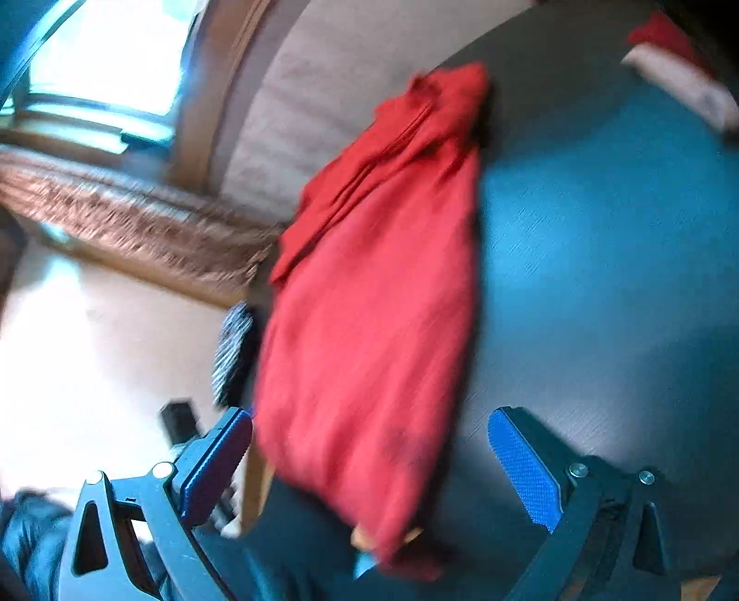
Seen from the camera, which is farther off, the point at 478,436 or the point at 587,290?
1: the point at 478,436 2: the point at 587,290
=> 1
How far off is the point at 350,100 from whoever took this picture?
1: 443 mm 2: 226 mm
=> 1
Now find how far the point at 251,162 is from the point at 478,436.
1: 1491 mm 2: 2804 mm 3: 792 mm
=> 3
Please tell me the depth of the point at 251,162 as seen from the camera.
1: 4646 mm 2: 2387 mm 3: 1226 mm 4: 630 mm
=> 4
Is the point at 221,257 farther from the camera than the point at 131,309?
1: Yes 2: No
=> 2
